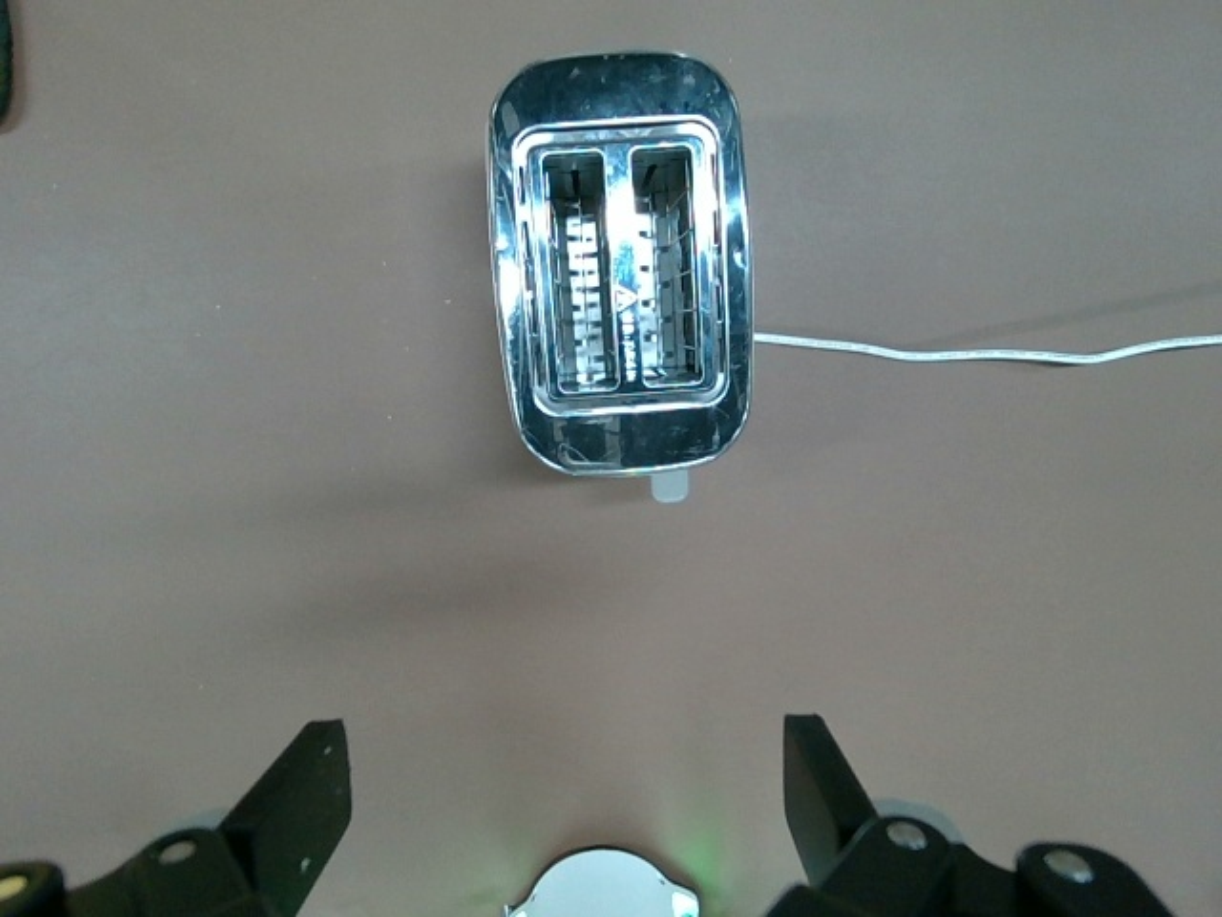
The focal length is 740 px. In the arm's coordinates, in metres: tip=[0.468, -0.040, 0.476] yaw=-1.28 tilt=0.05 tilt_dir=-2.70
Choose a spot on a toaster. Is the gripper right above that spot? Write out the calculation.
Toaster: at (623, 260)
Spot straight below the gripper: (589, 473)
Gap right in the image ~ 0.022 m
Gap up in the image ~ 0.130 m
Image right, in the arm's axes = (cos(yaw), sin(yaw)) = (cos(-1.28), sin(-1.28)) = (0.287, -0.958)
Image up, in the arm's axes = (-sin(yaw), cos(yaw)) = (0.958, 0.287)
Move = gap right * image right + gap up * image up = 0.022 * (0.287, -0.958) + 0.130 * (0.958, 0.287) = (0.131, 0.016) m
Goal = tip + move = (0.468, -0.040) + (0.131, 0.016) = (0.599, -0.024) m
Length of the move = sqrt(0.131**2 + 0.016**2) = 0.132 m
Lined up (within 0.02 m)? 0.132 >= 0.02, so no
